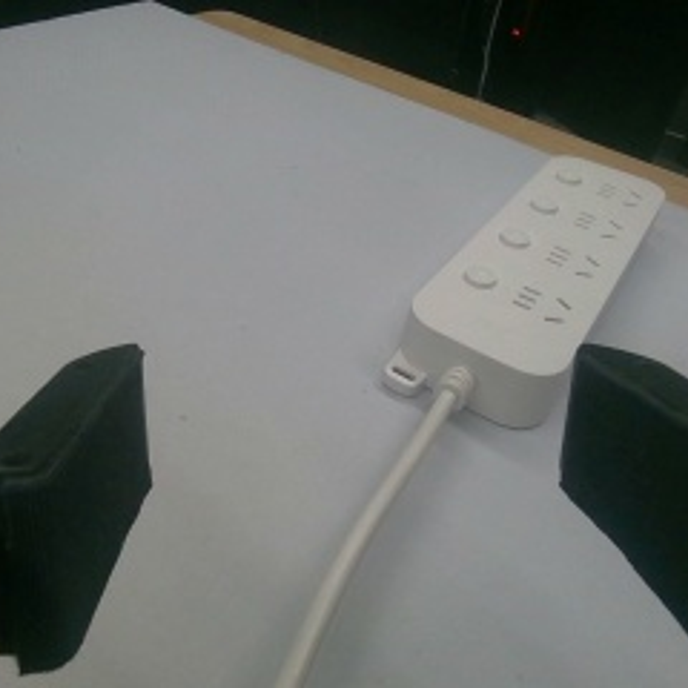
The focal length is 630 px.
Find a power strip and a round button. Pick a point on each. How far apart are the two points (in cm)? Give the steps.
Power strip: pixel (508, 308), depth ≈ 25.9 cm
Round button: pixel (477, 276), depth ≈ 27.1 cm
Offset in the image plane ≈ 1.7 cm
Depth offset = 27.1 - 25.9 = 1.2 cm
Total distance = sqrt(offset in the image plane^2 + depth offset^2) = sqrt(1.7^2 + 1.2^2) = 2.1 cm
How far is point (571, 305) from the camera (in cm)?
26.3
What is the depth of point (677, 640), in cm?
19.2
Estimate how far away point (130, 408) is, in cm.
8.9
